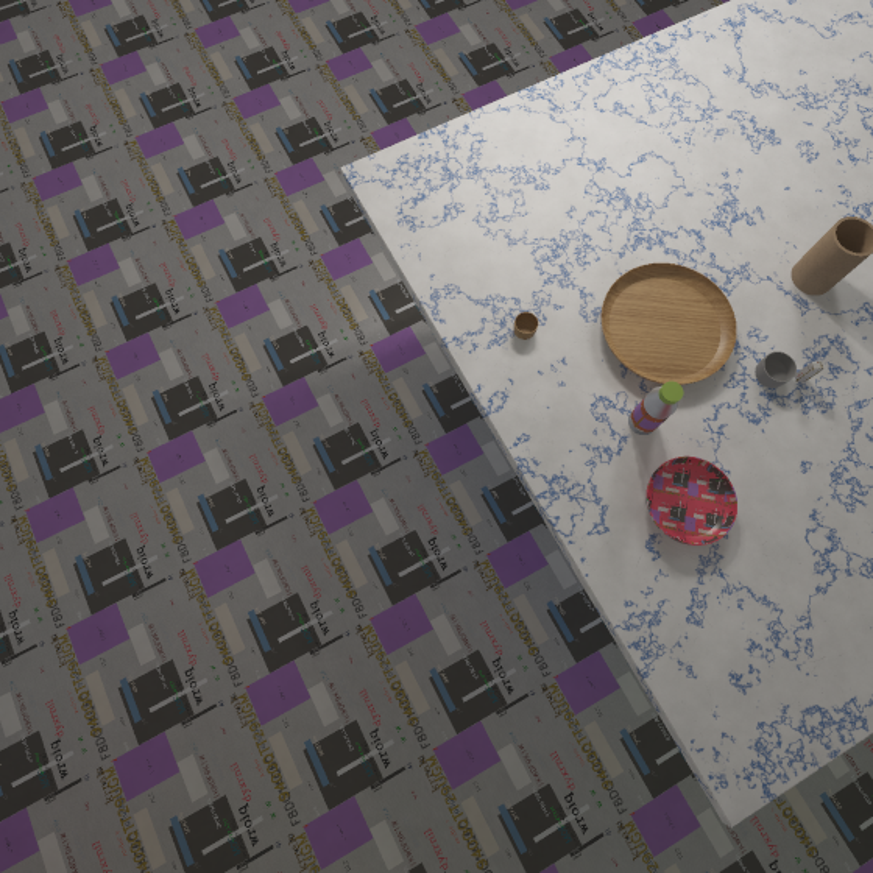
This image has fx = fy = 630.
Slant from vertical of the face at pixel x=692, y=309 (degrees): 90
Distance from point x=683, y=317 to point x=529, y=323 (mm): 255
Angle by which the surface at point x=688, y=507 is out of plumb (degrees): 90
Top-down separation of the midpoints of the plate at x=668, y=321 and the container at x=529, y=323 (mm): 230
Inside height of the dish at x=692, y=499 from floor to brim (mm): 21
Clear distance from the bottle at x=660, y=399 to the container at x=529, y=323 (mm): 197
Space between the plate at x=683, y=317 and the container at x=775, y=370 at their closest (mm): 48
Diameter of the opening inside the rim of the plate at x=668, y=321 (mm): 216
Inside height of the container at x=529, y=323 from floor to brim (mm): 20
